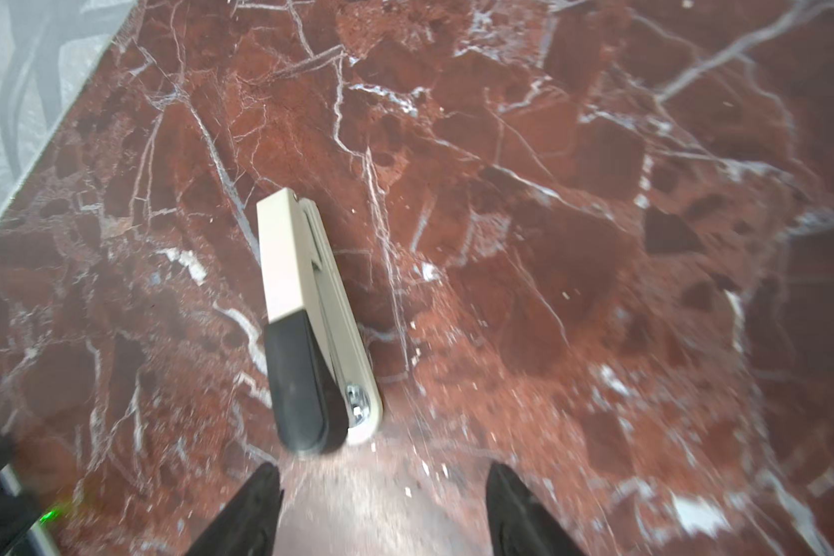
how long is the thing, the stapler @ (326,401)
roughly 5.7in
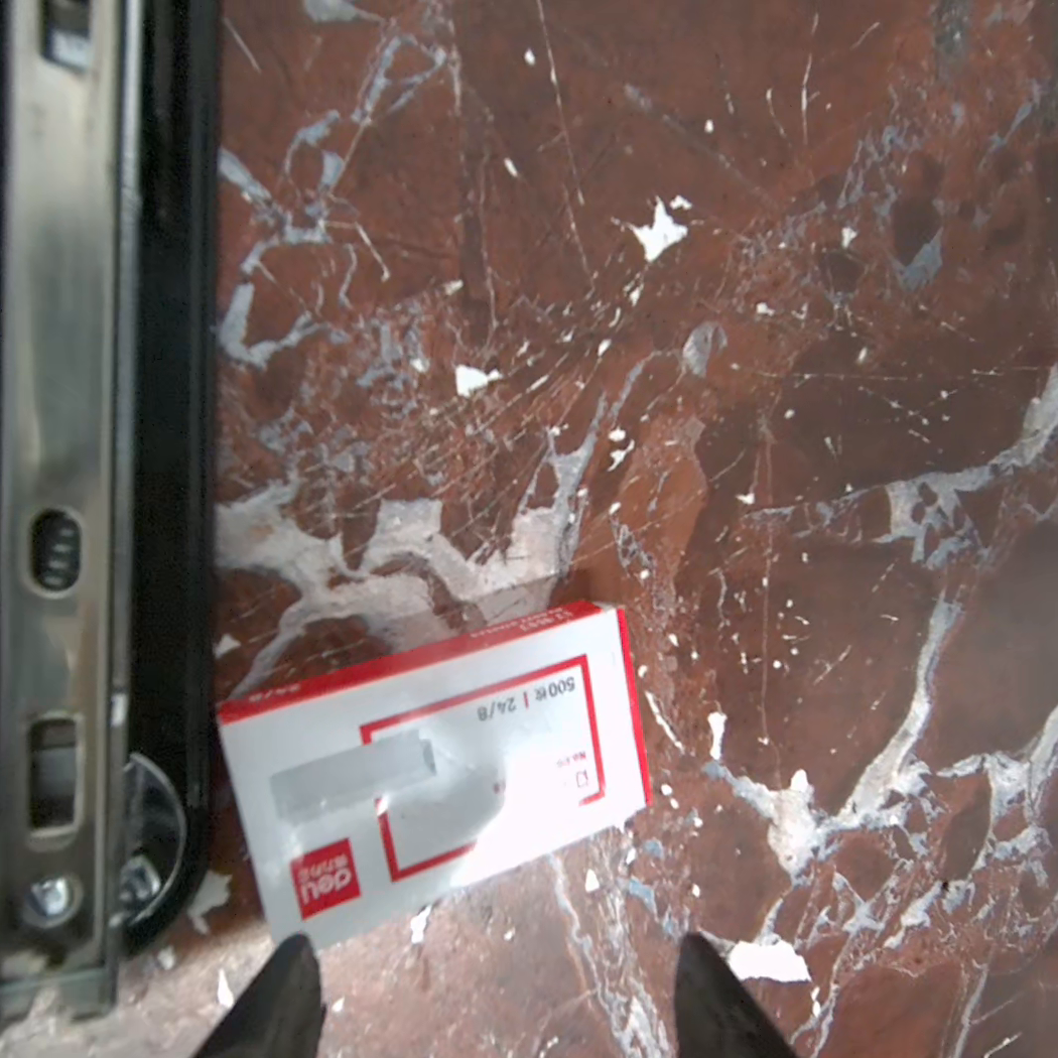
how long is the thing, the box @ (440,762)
roughly 2.9in
